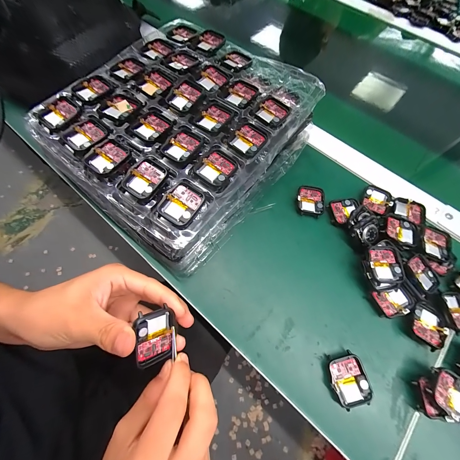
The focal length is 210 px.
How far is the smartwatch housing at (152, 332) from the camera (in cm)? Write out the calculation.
Edge pixels: (166, 304), (139, 367)
Real span ≈ 5.9 cm
Span in the image = √((166 − 139)² + (367 − 304)²) = 69 px
Distance from the camera = focal length × real span ÷ span in the image = 210 × 5.9 ÷ 69 = 18.0 cm
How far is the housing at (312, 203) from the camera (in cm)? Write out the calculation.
Edge pixels: (310, 186), (311, 216)
Real span ≈ 4.2 cm
Span in the image = √((311 − 310)² + (216 − 186)²) = 30 px
Distance from the camera = focal length × real span ÷ span in the image = 210 × 4.2 ÷ 30 = 29.4 cm
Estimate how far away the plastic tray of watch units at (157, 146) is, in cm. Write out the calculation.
Edge pixels: (296, 67), (136, 242)
Real span ≈ 33.3 cm
Span in the image = √((296 − 136)² + (242 − 67)²) = 237 px
Distance from the camera = focal length × real span ÷ span in the image = 210 × 33.3 ÷ 237 = 29.5 cm
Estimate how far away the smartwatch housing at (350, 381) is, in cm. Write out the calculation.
Edge pixels: (339, 357), (361, 405)
Real span ≈ 5.5 cm
Span in the image = √((361 − 339)² + (405 − 357)²) = 53 px
Distance from the camera = focal length × real span ÷ span in the image = 210 × 5.5 ÷ 53 = 21.8 cm
